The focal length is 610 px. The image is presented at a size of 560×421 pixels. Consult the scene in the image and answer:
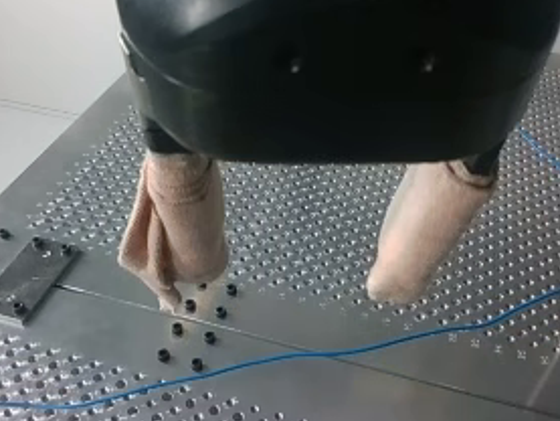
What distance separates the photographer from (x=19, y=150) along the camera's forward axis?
1821 mm

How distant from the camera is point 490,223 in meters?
0.687

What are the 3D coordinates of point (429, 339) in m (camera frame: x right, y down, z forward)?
(0.136, 0.117, 0.558)

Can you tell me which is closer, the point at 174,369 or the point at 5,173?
the point at 174,369

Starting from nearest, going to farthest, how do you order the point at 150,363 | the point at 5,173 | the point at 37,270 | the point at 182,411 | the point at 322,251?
1. the point at 182,411
2. the point at 150,363
3. the point at 37,270
4. the point at 322,251
5. the point at 5,173

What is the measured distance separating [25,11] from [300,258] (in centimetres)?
150.4

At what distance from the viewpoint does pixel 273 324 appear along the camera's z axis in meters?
0.558

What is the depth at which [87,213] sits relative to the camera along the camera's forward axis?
0.657 metres

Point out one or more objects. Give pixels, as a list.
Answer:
- blue cable (401, 341)

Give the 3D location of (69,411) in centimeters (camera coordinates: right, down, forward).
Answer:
(-16.3, 15.6, 47.3)

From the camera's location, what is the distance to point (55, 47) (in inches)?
71.86

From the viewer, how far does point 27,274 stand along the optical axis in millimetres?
577

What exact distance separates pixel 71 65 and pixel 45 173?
1.259 m

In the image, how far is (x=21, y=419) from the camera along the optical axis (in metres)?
0.466

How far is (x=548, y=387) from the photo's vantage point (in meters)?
0.526

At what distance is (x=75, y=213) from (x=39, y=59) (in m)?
1.394

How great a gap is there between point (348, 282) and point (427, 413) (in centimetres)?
15.2

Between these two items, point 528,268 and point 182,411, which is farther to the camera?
point 528,268
